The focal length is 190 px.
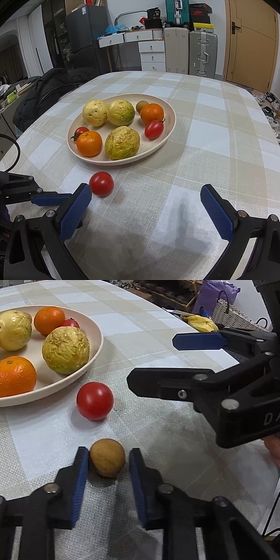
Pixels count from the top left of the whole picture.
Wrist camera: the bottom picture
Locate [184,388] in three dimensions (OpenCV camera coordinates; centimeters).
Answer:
(2.5, -1.7, 10.1)

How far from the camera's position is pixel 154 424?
0.185 meters

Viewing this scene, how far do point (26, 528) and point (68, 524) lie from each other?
0.063 feet

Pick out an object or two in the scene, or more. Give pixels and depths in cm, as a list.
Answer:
- brown fruit [107,461]: 12.0 cm

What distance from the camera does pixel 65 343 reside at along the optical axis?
156mm

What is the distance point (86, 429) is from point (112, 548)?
0.105m

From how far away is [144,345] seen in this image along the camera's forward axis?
26.7cm

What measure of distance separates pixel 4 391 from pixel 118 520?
143 millimetres

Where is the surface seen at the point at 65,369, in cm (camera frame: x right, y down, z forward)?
(-7.2, -4.9, 16.7)

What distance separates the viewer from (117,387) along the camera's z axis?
0.666 ft

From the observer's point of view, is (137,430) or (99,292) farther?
(99,292)

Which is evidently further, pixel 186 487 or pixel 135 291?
pixel 135 291

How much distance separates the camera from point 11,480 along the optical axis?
0.372ft

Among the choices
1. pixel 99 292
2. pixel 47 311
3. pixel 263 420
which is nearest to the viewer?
pixel 263 420

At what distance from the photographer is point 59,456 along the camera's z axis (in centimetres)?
14.0

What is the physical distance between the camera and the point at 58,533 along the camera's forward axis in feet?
0.340

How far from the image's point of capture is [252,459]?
0.193 m

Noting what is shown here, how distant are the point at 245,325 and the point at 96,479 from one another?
1202mm
